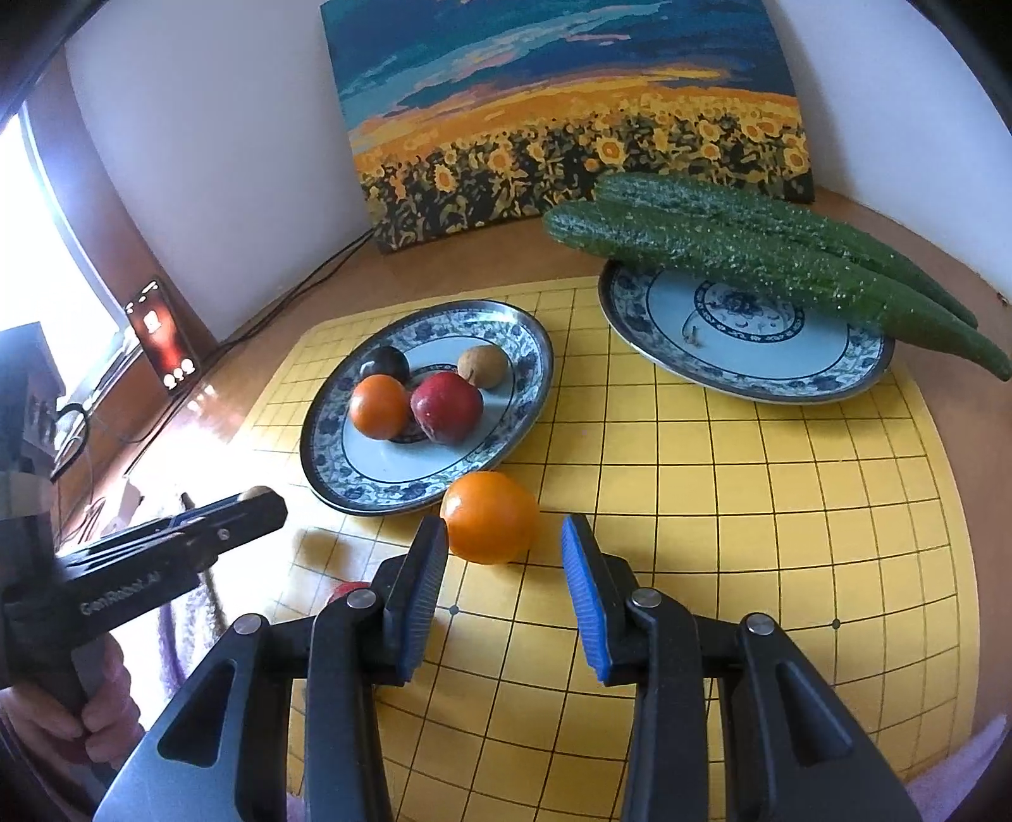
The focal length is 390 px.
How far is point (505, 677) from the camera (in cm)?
11.2
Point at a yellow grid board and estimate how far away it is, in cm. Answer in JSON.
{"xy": [823, 518], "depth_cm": 10.8}
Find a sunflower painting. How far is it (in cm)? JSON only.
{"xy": [482, 112], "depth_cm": 29.6}
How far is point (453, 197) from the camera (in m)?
0.355
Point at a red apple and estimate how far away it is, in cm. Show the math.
Position in the image: (448, 406)
Endpoints: (417, 387), (473, 428)
Apparent size = sqrt((473 - 417)**2 + (428 - 387)**2) = 69 px
Real size ~ 3.0 cm
Distance = focal length * real size / apparent size = 390 * 3.0 / 69 = 17.0 cm
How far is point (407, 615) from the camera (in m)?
0.073
